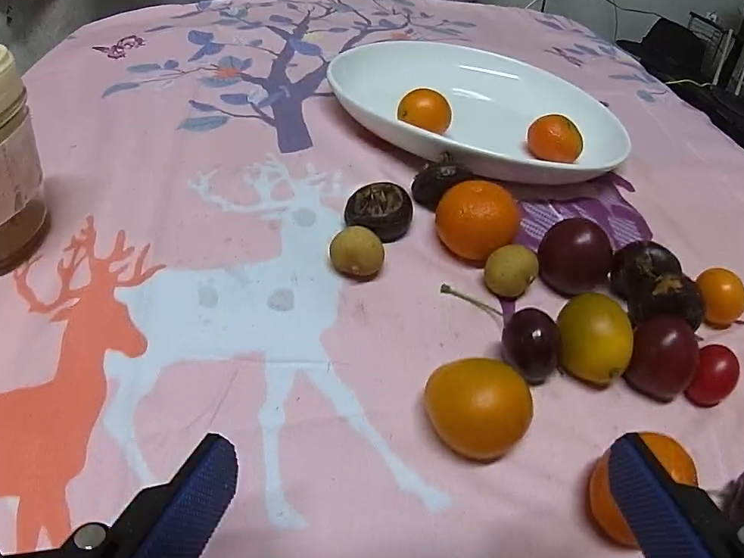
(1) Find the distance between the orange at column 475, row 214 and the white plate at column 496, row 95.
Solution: Roughly 9.7 in.
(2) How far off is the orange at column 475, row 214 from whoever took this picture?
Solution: Estimated at 9.2 in.
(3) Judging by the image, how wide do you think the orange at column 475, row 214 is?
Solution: 1.8 in, roughly.
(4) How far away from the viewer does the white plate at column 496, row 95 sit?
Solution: That's 16.4 in.
